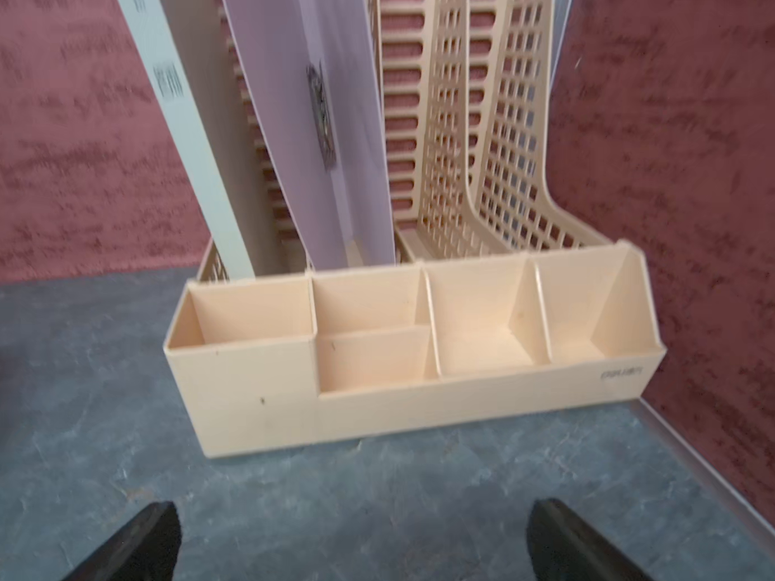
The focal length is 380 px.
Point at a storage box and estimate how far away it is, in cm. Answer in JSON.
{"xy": [490, 338], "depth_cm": 30.7}
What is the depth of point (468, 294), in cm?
28.4
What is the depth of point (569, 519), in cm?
8.5
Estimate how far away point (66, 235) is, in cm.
47.1
